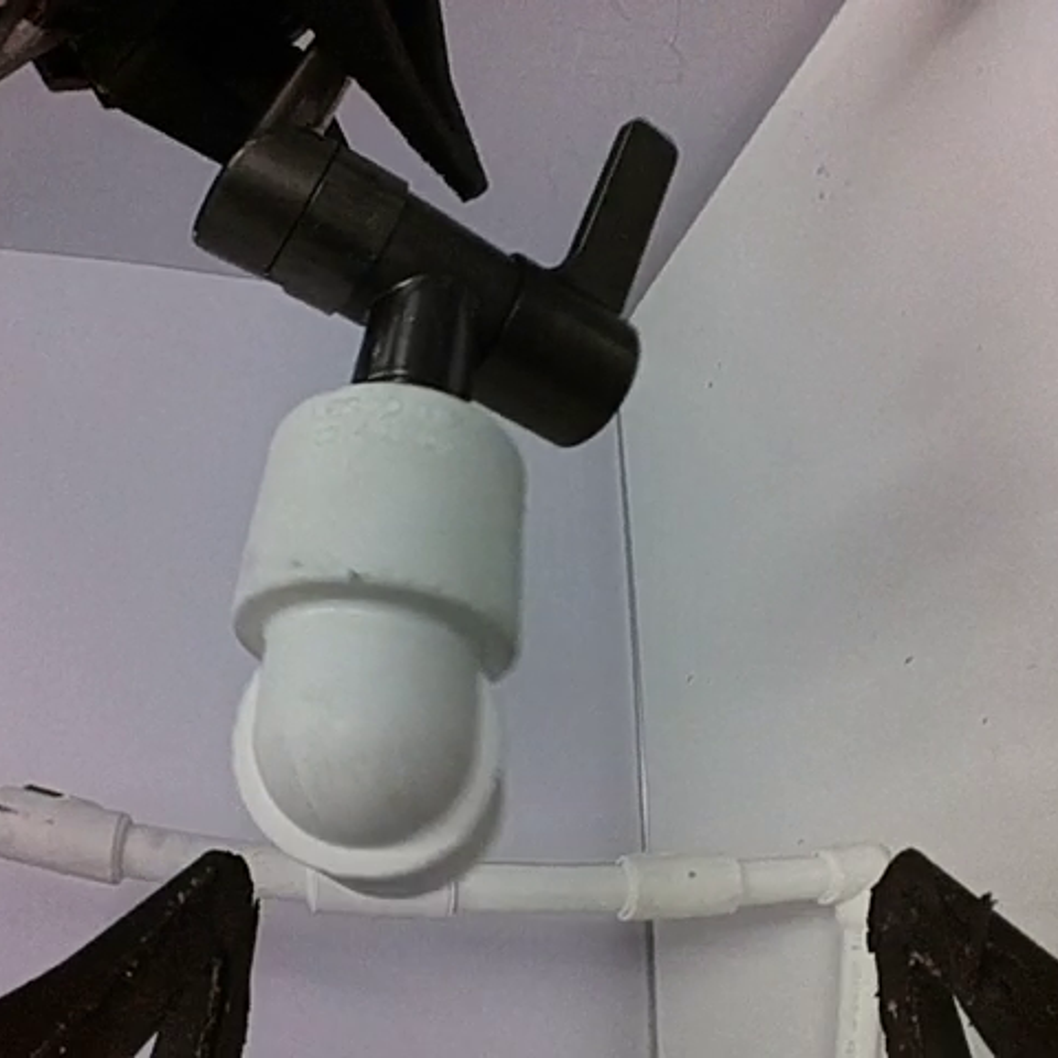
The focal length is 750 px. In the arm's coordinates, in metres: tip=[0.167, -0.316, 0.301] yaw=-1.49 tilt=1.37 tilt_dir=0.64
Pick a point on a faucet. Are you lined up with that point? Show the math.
Faucet: pixel (457, 309)
Where the gripper would land, going straight down: (571, 896)
Offset right in the picture ≈ 0.015 m (measured in the arm's xy plane; from this camera angle, the point appears left of the landing spot)
Offset up in the picture ≈ 0.086 m
Picture right, in the arm's axes = (cos(yaw), sin(yaw)) = (cos(-1.49), sin(-1.49)) = (0.081, -0.997)
Picture up, in the arm's axes = (-sin(yaw), cos(yaw)) = (0.997, 0.081)
Move = offset right · picture right + offset up · picture up = 0.015 · (0.081, -0.997) + 0.086 · (0.997, 0.081) = (0.087, -0.008) m
New position = tip + move = (0.167, -0.316) + (0.087, -0.008) = (0.254, -0.324) m
Length of the move = √(0.087² + (-0.008)²) = 0.087 m
Lined up (within 0.02 m)? 0.087 ≥ 0.02, so no
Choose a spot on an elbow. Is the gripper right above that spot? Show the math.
Elbow: pixel (380, 640)
Where the gripper would land, going straight down: (571, 896)
Offset right in the picture ≈ 0.020 m (measured in the arm's xy plane; from this camera angle, the point appears left of the landing spot)
Offset up in the picture ≈ 0.026 m
Picture right, in the arm's axes = (cos(yaw), sin(yaw)) = (cos(-1.49), sin(-1.49)) = (0.081, -0.997)
Picture up, in the arm's axes = (-sin(yaw), cos(yaw)) = (0.997, 0.081)
Move = offset right · picture right + offset up · picture up = 0.020 · (0.081, -0.997) + 0.026 · (0.997, 0.081) = (0.028, -0.018) m
New position = tip + move = (0.167, -0.316) + (0.028, -0.018) = (0.195, -0.334) m
Length of the move = √(0.028² + (-0.018)²) = 0.033 m
Lined up (within 0.02 m)? 0.033 ≥ 0.02, so no
